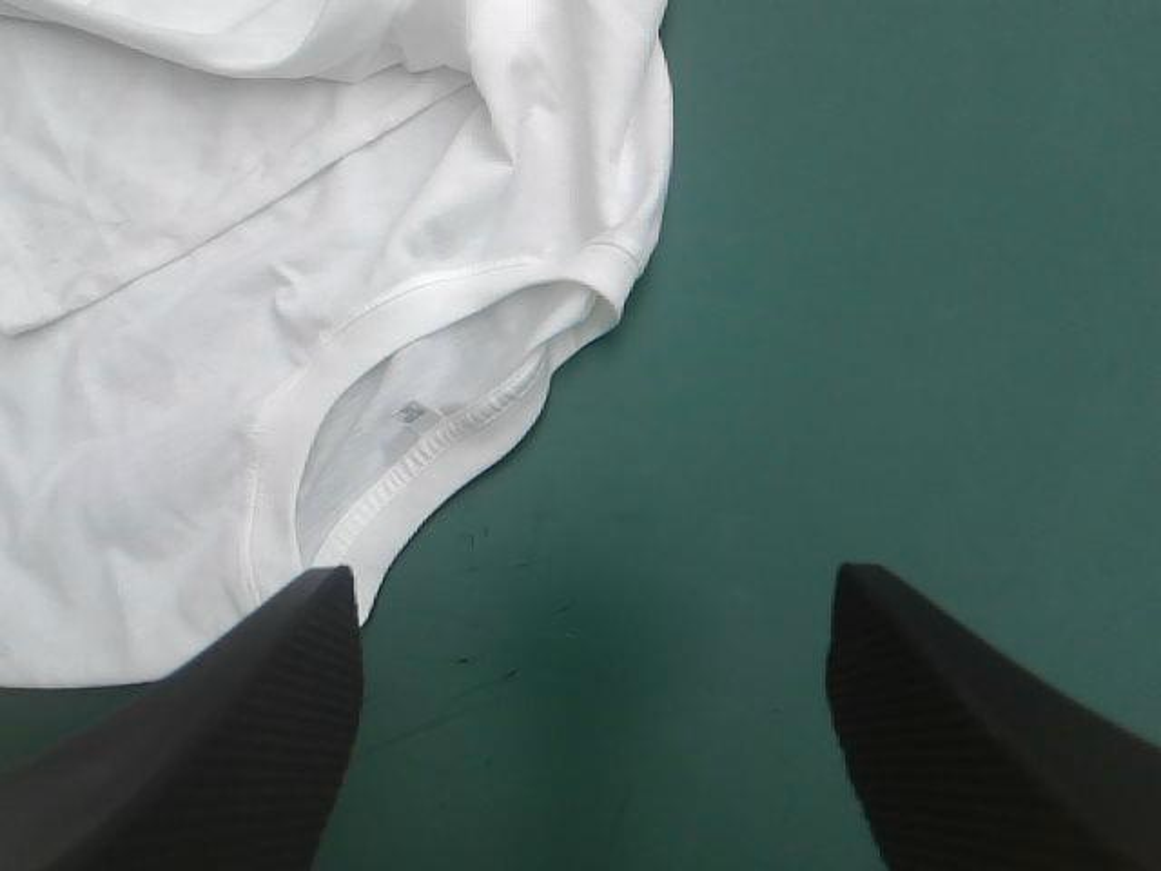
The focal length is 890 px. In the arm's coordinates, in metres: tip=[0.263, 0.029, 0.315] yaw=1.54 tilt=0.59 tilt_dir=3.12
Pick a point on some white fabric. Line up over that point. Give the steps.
White fabric: at (316, 234)
Going straight down, the gripper lands at: (581, 612)
Gap right in the image ≈ -0.114 m
Gap up in the image ≈ 0.155 m
Image right, in the arm's axes = (cos(yaw), sin(yaw)) = (cos(1.54), sin(1.54)) = (0.031, 1.000)
Image up, in the arm's axes = (-sin(yaw), cos(yaw)) = (-1.000, 0.031)
Move = gap right × image right + gap up × image up = -0.114 × (0.031, 1.000) + 0.155 × (-1.000, 0.031) = (-0.159, -0.109) m
New position = tip + move = (0.263, 0.029) + (-0.159, -0.109) = (0.104, -0.080) m
Length of the move = √((-0.159)² + (-0.109)²) = 0.193 m
Already lined up (within 0.02 m)? 0.193 ≥ 0.02, so no
